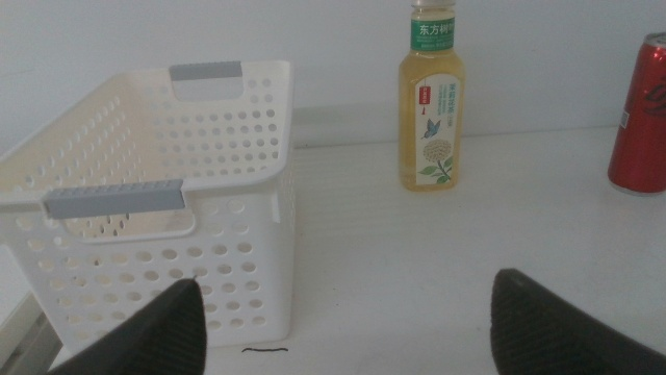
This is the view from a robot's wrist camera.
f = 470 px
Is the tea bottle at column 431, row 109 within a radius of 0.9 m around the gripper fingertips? Yes
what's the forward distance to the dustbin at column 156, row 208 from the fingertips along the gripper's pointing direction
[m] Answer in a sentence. The dustbin at column 156, row 208 lies ahead of the gripper tips, along the gripper axis, by 0.133 m.
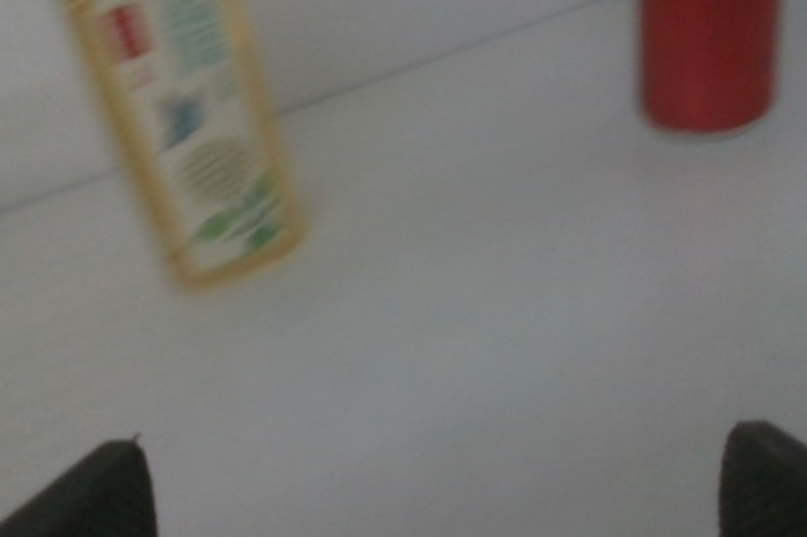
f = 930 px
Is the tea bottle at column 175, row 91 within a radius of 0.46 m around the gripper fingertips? Yes
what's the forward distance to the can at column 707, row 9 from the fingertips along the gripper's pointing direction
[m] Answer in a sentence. The can at column 707, row 9 lies ahead of the gripper tips, along the gripper axis, by 0.257 m.
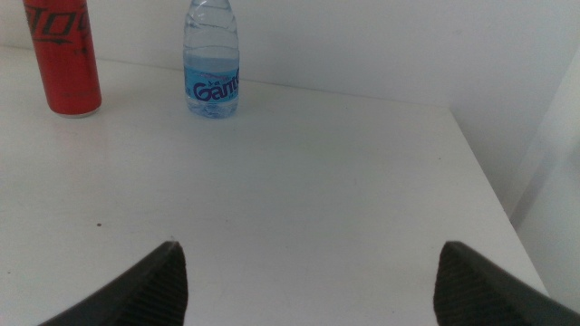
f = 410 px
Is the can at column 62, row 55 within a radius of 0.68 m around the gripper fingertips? Yes
